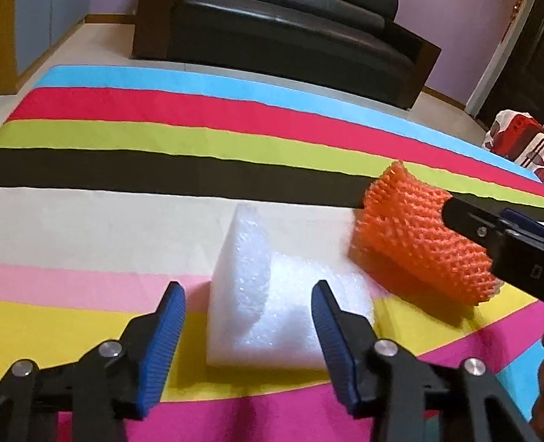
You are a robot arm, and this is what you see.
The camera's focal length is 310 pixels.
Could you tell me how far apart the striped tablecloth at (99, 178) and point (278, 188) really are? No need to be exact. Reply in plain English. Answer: About 5 inches, straight-line.
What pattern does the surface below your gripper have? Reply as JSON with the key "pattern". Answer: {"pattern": "multicoloured stripes"}
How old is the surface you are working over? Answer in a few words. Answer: I can't tell its age.
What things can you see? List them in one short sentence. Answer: I can see a white folded-looking object, a crinkled orange object, a colourful striped surface, a dark piece of furniture behind and parts of my black gripper.
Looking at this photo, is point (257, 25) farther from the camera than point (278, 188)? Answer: yes
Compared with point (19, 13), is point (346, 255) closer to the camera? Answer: yes
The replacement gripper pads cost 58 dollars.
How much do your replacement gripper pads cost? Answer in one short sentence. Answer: The replacement gripper pads cost 58 dollars.
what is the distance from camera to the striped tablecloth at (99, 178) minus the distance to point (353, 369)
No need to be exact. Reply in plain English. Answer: Around 5 inches deeper.
